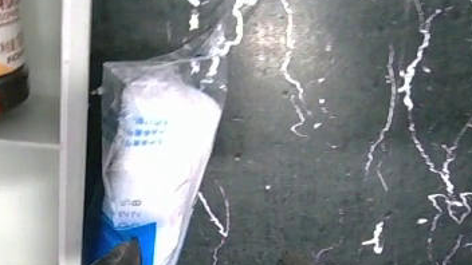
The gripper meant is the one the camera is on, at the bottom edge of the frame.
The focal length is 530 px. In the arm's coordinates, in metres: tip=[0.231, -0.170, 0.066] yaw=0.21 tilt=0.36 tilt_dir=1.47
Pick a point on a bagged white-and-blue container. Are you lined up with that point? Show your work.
Bagged white-and-blue container: pixel (162, 103)
Where the gripper would land: (197, 206)
Offset right in the picture: about -0.010 m
Offset up in the picture: about 0.037 m
Picture right, in the arm's axes = (cos(yaw), sin(yaw)) = (cos(0.21), sin(0.21)) = (0.978, 0.208)
Picture up, in the arm's axes = (-sin(yaw), cos(yaw)) = (-0.208, 0.978)
Move = offset right * picture right + offset up * picture up = -0.010 * (0.978, 0.208) + 0.037 * (-0.208, 0.978) = (-0.017, 0.034) m
New position = tip + move = (0.231, -0.170) + (-0.017, 0.034) = (0.214, -0.136) m
Distance to move = sqrt((-0.017)^2 + 0.034^2) = 0.038 m
Lined up (within 0.02 m)? 0.038 >= 0.02, so no
